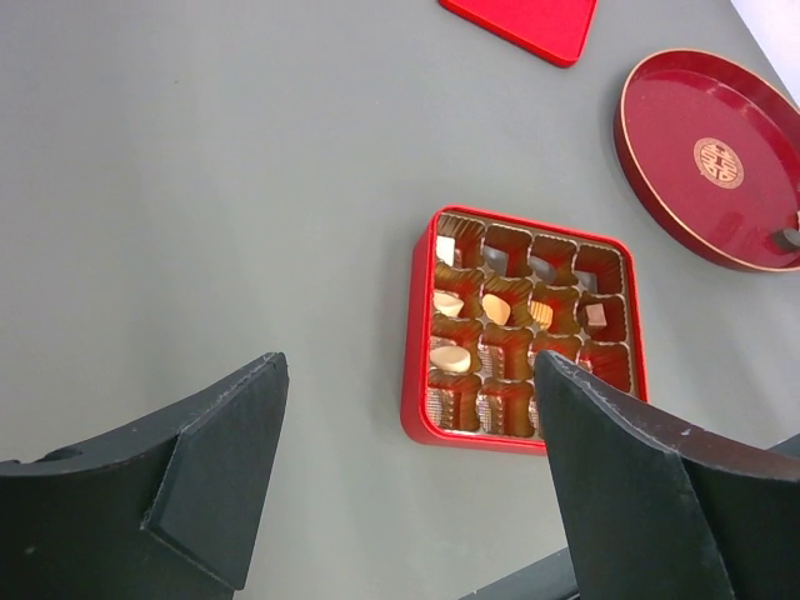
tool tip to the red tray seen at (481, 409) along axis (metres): 0.106
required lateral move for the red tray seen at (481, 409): right
